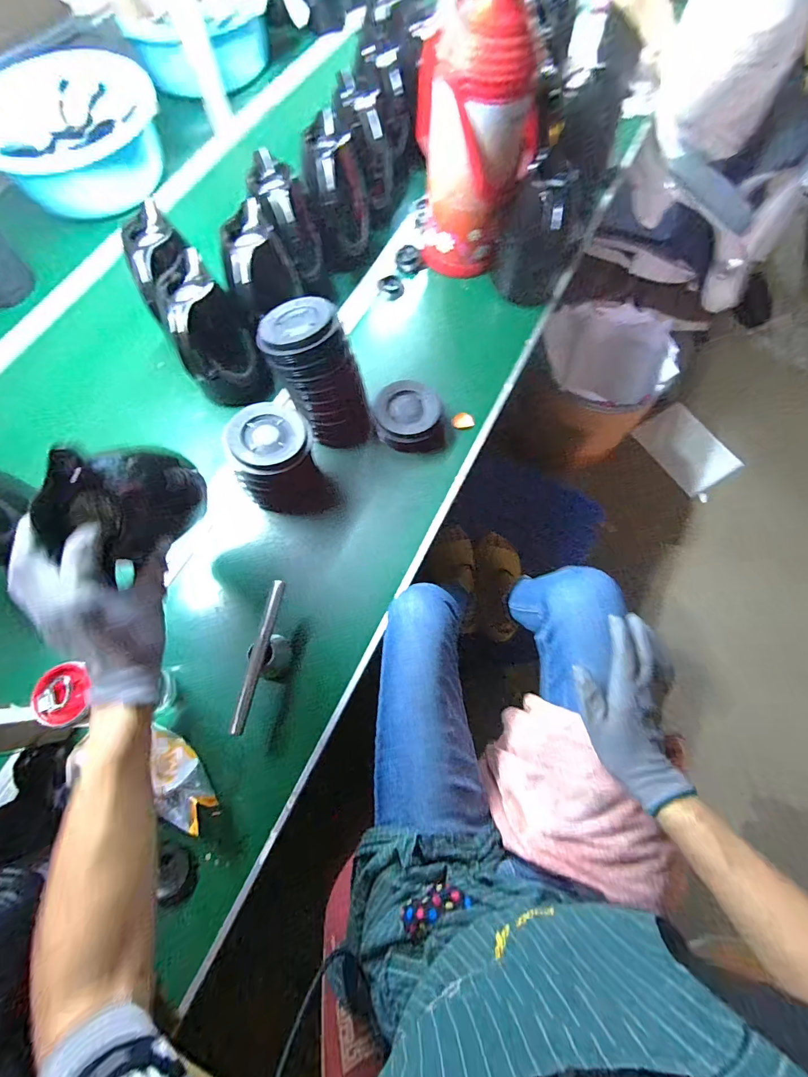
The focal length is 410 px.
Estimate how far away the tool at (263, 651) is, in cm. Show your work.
Opposite edges: (282, 580), (237, 737)
Actual size across the line of sight ≈ 22.8 cm
Size in the image = √((282 − 237)² + (737 − 580)²) = 163 px
Depth = focal length × actual size ÷ size in the image = 410 × 22.8 ÷ 163 = 57.3 cm
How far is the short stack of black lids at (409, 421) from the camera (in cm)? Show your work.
Opposite edges: (372, 417), (445, 417)
Actual size across the line of sight ≈ 12.8 cm
Size in the image = 445 − 372 = 73 px
Depth = focal length × actual size ÷ size in the image = 410 × 12.8 ÷ 73 = 71.9 cm
